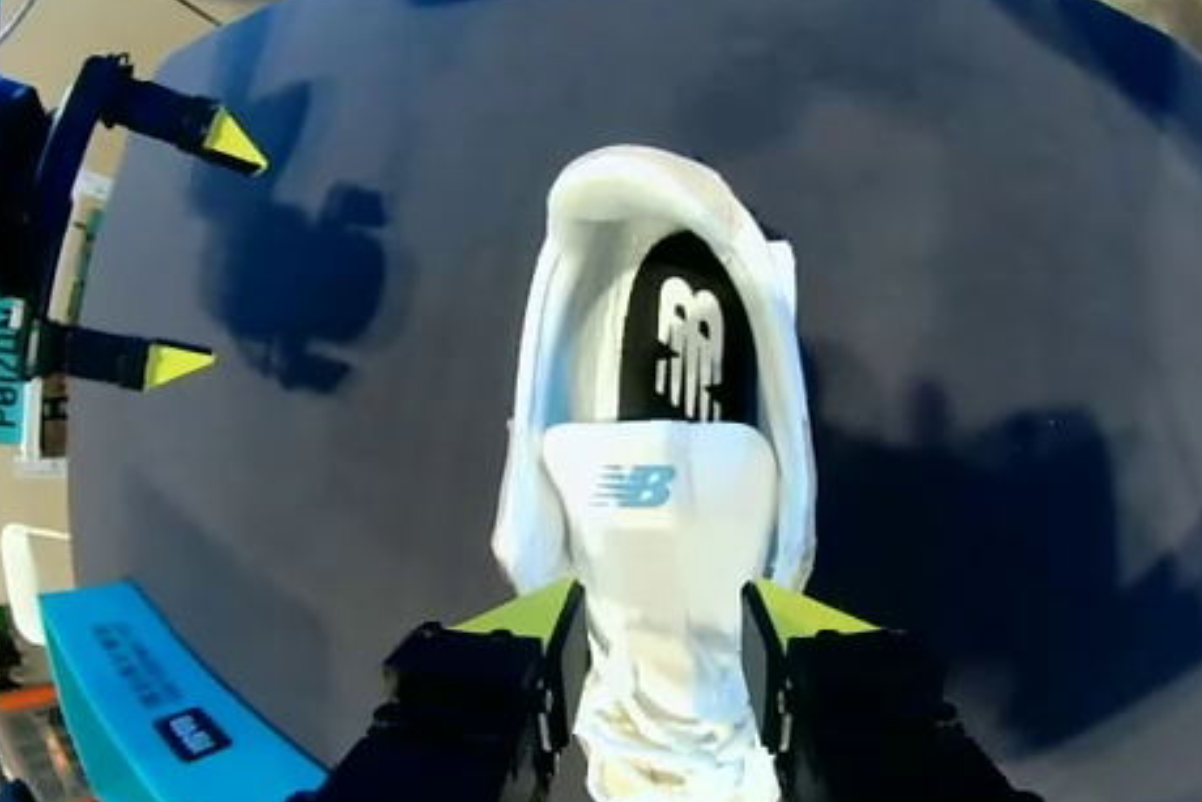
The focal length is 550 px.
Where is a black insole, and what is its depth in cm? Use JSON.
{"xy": [685, 351], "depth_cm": 20.7}
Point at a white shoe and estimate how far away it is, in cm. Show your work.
Location: (657, 474)
Edge pixels: (506, 478), (811, 522)
Size in pixels = √((811 - 506)² + (522 - 478)²) = 308 px
Real size ≈ 9.3 cm
Distance = focal length · real size / size in pixels = 550 · 9.3 / 308 = 16.6 cm
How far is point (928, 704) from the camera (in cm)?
6.8
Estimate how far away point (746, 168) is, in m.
0.25
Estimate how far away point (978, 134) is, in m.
0.23
